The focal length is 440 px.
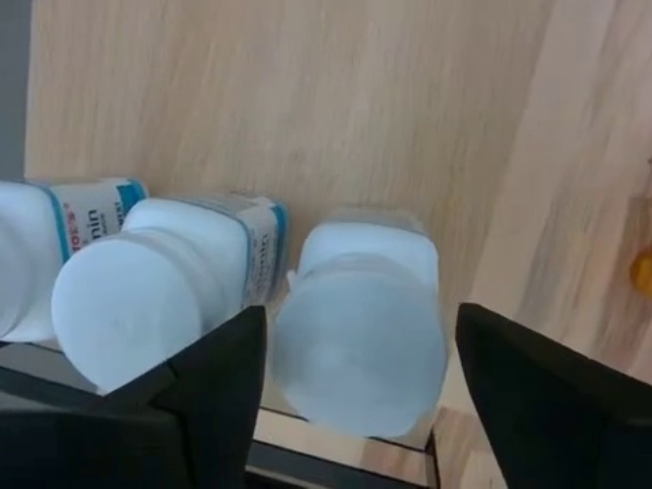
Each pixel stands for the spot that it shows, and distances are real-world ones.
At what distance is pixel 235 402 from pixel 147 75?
314mm

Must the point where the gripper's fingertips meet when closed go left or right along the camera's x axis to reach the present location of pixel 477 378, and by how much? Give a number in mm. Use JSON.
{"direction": "right", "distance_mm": 24}

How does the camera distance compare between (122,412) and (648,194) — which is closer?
(122,412)

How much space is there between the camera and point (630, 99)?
0.28 meters

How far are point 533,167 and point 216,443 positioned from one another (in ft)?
0.95

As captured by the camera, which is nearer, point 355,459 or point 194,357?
point 194,357

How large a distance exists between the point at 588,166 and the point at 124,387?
1.034 ft

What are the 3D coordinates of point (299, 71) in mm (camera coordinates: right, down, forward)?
(-19, -122, 309)

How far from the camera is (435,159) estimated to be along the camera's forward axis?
1.004 ft

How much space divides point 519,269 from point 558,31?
157 millimetres

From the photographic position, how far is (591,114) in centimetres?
28.7

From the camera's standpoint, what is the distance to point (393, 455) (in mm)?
348

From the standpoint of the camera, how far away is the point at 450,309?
0.32 meters

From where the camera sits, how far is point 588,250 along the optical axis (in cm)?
30.1

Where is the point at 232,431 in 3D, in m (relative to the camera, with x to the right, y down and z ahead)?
(-0.017, 0.034, 0.079)

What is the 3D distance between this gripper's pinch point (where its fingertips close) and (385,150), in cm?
22.1

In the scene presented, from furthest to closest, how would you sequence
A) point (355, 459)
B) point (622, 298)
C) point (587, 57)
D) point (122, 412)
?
point (355, 459) > point (622, 298) > point (587, 57) > point (122, 412)

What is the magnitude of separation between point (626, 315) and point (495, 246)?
0.10 meters

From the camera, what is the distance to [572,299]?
0.31m

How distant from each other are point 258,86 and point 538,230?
0.22 m

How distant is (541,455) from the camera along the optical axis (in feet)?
0.24

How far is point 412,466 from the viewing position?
13.68 inches

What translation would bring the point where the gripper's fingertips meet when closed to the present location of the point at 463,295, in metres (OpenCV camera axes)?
(0.091, 0.017, 0.209)

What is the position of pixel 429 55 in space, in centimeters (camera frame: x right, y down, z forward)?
(6.9, -12.7, 29.5)

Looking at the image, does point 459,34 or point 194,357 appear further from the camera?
point 459,34

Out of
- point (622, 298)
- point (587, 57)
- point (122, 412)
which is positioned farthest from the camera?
point (622, 298)

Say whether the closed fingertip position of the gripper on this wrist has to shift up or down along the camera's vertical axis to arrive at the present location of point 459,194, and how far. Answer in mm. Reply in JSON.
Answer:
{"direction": "up", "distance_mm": 55}
